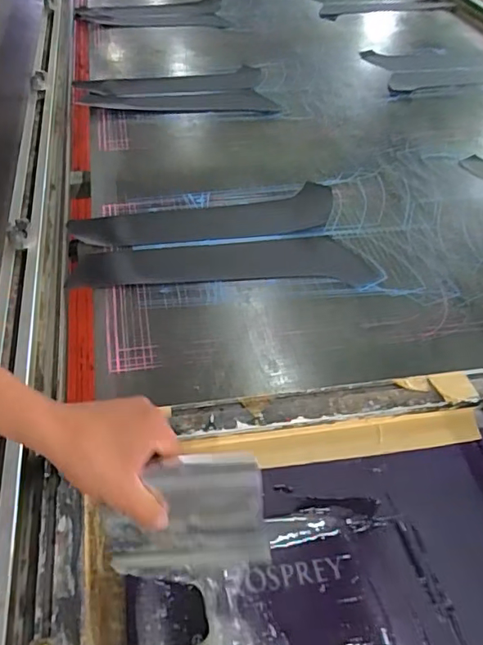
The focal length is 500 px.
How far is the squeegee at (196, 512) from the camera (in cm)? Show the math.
Opposite edges: (101, 515), (264, 515)
Real span: about 13.8 cm
Apparent span = 264 - 101 = 163 px
Distance = focal length * real span / apparent span = 500 * 13.8 / 163 = 42.3 cm
